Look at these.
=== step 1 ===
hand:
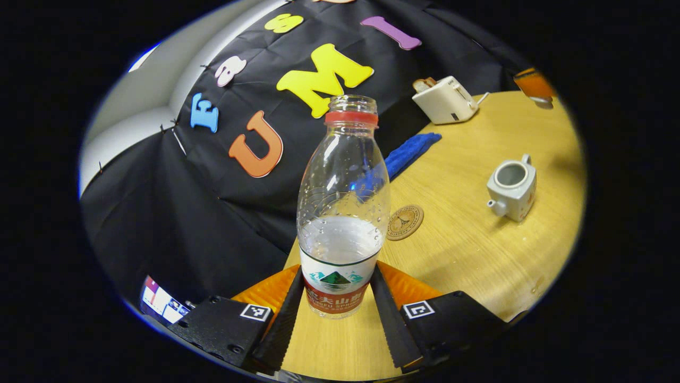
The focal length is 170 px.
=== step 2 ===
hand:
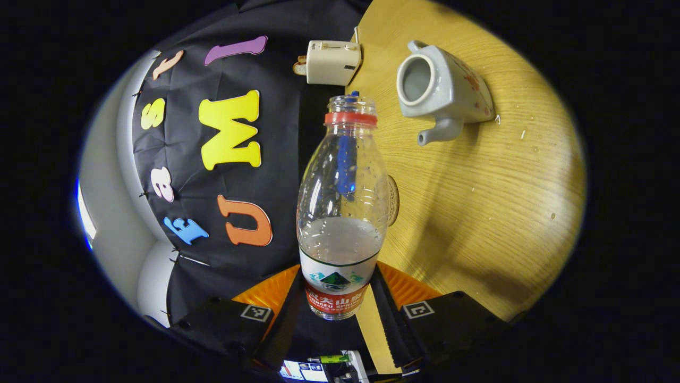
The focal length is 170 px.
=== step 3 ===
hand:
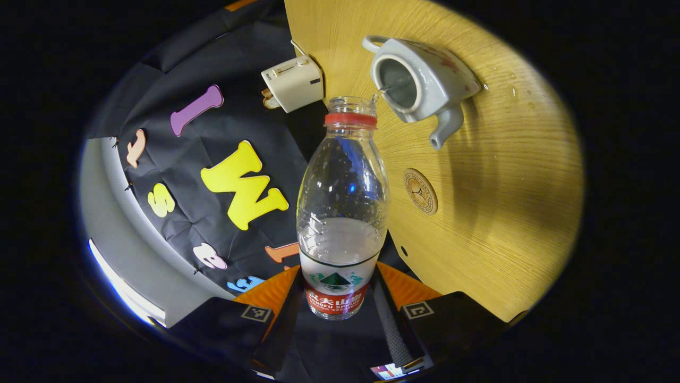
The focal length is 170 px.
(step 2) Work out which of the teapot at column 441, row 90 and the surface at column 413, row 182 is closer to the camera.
The teapot at column 441, row 90

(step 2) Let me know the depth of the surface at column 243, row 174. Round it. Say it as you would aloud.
Fifty-nine centimetres

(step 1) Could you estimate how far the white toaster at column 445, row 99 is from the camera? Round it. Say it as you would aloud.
Thirty-seven centimetres

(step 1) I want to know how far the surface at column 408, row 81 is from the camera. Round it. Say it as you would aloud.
Forty-nine centimetres

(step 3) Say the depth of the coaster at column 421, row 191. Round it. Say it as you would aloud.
Thirty-one centimetres

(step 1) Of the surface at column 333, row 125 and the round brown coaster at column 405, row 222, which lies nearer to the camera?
The surface at column 333, row 125

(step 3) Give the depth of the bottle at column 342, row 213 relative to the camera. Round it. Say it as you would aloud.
Nine centimetres

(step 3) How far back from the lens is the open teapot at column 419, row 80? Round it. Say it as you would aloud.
Seven centimetres

